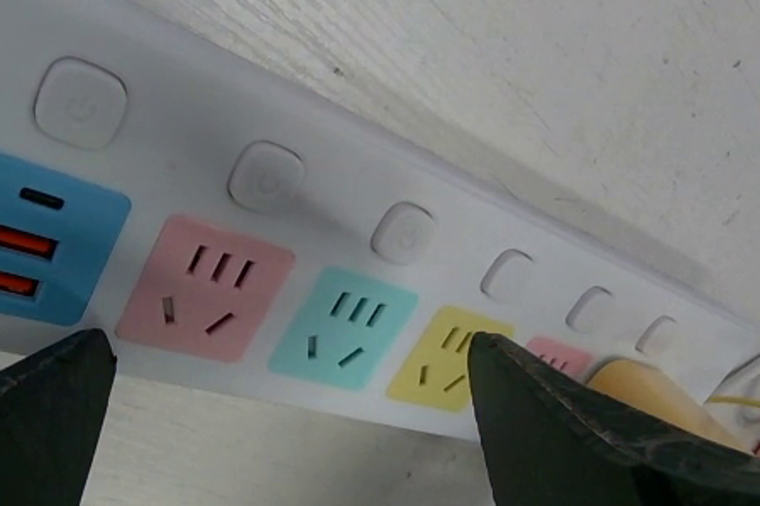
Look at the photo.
Operator: Please report the distance between the lens and the white power strip at column 73, row 165.
1. 186 mm 2. 128 mm 3. 89 mm 4. 269 mm
Robot: 2
Operator: Align with the white power strip at column 73, row 165: left or right?
1. right 2. left
Robot: 2
